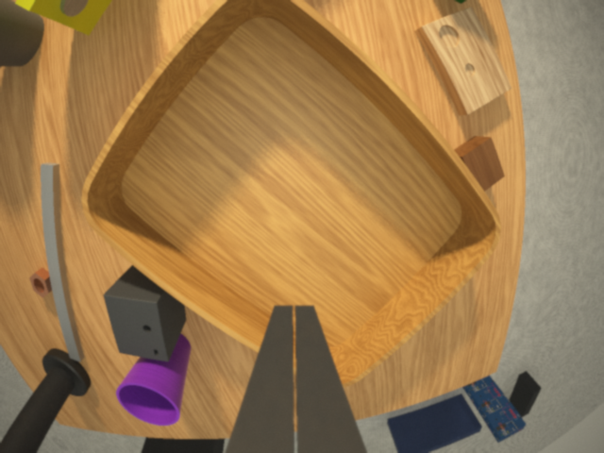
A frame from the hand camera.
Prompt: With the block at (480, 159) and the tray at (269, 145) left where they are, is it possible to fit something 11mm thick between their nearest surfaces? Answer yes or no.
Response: no

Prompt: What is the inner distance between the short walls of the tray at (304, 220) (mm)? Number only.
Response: 301

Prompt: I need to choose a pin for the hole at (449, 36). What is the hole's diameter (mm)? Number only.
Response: 25

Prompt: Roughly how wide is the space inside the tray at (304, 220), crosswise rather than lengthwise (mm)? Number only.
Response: 228

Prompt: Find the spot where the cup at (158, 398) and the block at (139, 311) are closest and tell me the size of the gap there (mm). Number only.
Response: 10

